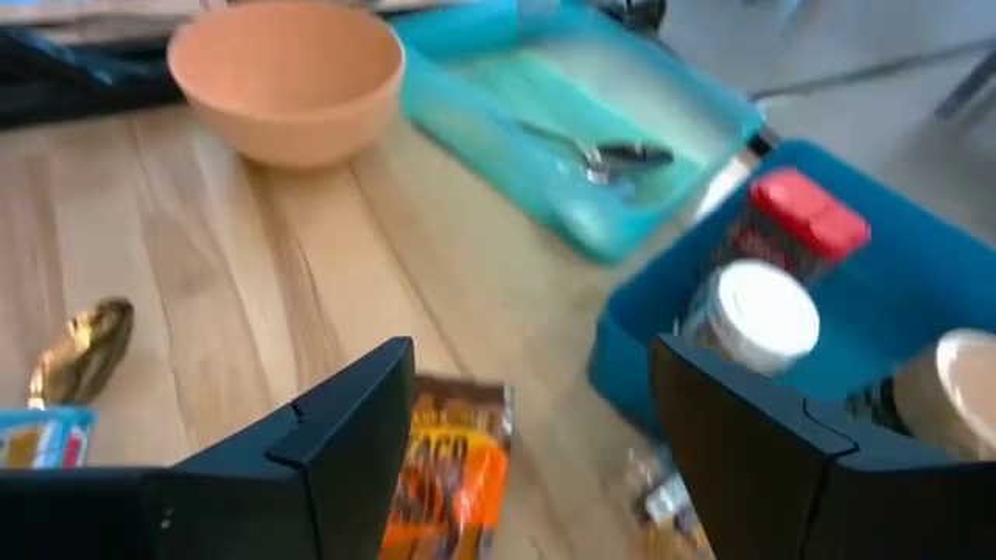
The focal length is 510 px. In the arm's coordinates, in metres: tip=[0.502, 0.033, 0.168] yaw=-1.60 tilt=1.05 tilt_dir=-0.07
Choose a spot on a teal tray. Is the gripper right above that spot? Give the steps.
Teal tray: pixel (624, 94)
Spot straight below the gripper: (494, 532)
Error right in the picture ≈ 0.119 m
Error up in the picture ≈ 0.382 m
Picture right, in the arm's axes = (cos(yaw), sin(yaw)) = (cos(-1.60), sin(-1.60)) = (-0.029, -1.000)
Picture up, in the arm's axes = (-sin(yaw), cos(yaw)) = (1.000, -0.029)
Move = error right × picture right + error up × picture up = 0.119 × (-0.029, -1.000) + 0.382 × (1.000, -0.029) = (0.379, -0.130) m
Target = tip + move = (0.502, 0.033) + (0.379, -0.130) = (0.881, -0.097) m
Distance to move = √(0.379² + (-0.130)²) = 0.401 m
Lined up (within 0.02 m)? 0.401 ≥ 0.02, so no
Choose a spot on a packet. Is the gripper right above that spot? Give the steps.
Packet: pixel (444, 458)
Spot straight below the gripper: (494, 532)
Error right in the picture ≈ -0.025 m
Error up in the picture ≈ 0.035 m
Picture right, in the arm's axes = (cos(yaw), sin(yaw)) = (cos(-1.60), sin(-1.60)) = (-0.029, -1.000)
Picture up, in the arm's axes = (-sin(yaw), cos(yaw)) = (1.000, -0.029)
Move = error right × picture right + error up × picture up = -0.025 × (-0.029, -1.000) + 0.035 × (1.000, -0.029) = (0.036, 0.024) m
Target = tip + move = (0.502, 0.033) + (0.036, 0.024) = (0.538, 0.057) m
Distance to move = √(0.036² + 0.024²) = 0.043 m
Lined up (within 0.02 m)? 0.043 ≥ 0.02, so no
